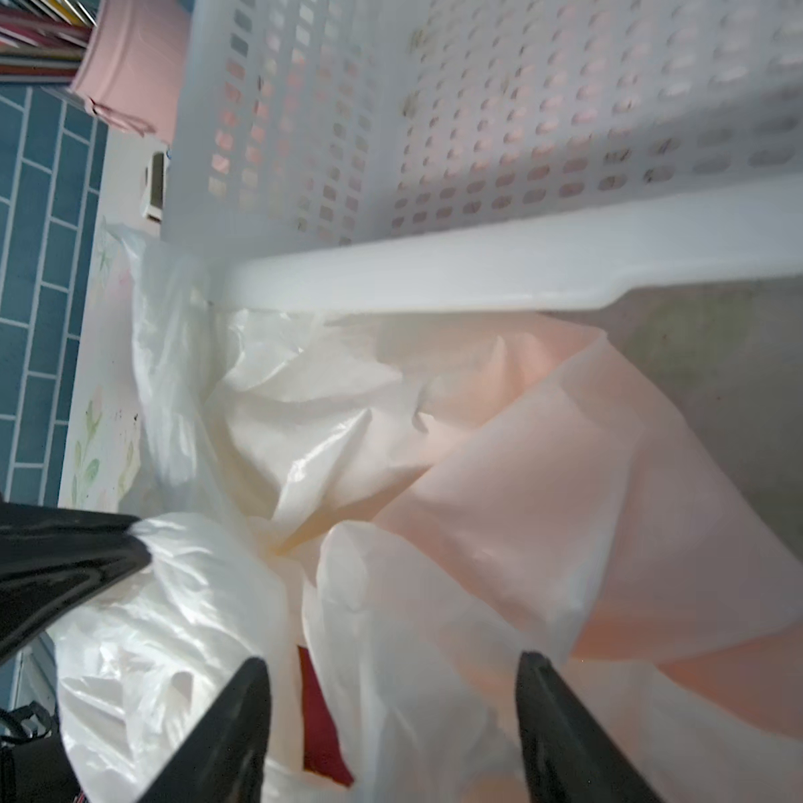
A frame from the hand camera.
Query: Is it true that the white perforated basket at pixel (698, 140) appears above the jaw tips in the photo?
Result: yes
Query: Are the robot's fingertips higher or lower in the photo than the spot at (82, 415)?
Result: lower
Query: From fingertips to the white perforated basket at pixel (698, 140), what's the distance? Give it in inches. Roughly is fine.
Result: 8
